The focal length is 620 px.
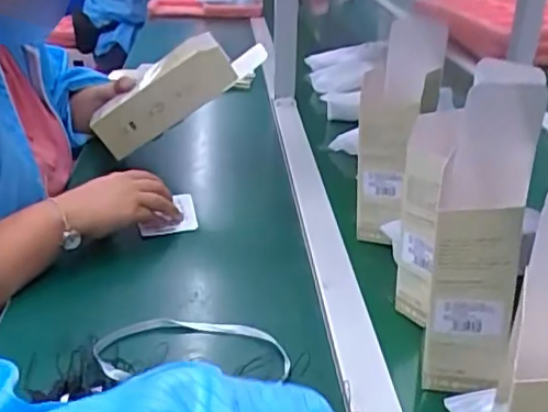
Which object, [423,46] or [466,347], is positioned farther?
[423,46]

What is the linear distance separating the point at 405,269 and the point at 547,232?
0.925 feet

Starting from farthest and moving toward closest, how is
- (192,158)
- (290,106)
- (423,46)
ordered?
(290,106), (192,158), (423,46)

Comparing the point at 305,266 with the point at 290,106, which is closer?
the point at 305,266

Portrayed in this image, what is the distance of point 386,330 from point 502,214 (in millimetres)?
239

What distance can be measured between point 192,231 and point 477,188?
0.358 metres

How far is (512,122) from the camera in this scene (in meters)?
0.488

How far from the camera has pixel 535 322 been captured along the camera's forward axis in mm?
347

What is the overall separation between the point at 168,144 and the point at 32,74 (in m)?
0.214

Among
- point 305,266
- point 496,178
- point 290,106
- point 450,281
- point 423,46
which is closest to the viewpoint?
point 450,281

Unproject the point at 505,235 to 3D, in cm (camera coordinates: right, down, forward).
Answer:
(16.6, 2.1, 44.7)

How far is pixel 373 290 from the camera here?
2.279ft

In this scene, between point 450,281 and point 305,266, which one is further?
point 305,266

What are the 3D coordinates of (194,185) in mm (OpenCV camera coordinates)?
(-121, -32, 951)

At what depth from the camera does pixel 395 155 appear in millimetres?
696

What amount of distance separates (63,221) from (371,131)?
0.345 m

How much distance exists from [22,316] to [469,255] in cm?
46.5

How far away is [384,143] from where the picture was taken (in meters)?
0.696

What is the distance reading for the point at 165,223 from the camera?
2.420 ft

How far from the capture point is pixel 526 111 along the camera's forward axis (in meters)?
0.486

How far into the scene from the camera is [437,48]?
2.297ft

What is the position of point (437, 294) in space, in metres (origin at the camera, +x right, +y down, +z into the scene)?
(0.125, 0.068, 0.477)

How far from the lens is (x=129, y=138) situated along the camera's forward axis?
2.784 feet
